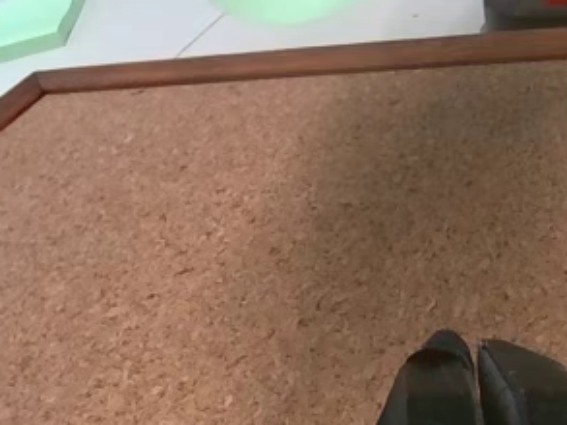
- the spot at pixel (389, 97)-to-spot at pixel (140, 66) depth gap: 3.0 inches
- camera depth of the spot at pixel (326, 56): 10.5 inches
- the spot at pixel (88, 120) camera distance: 11.2 inches
- the spot at pixel (62, 308) z distance from camera: 7.4 inches
- distance camera to the spot at pixel (314, 192): 7.8 inches
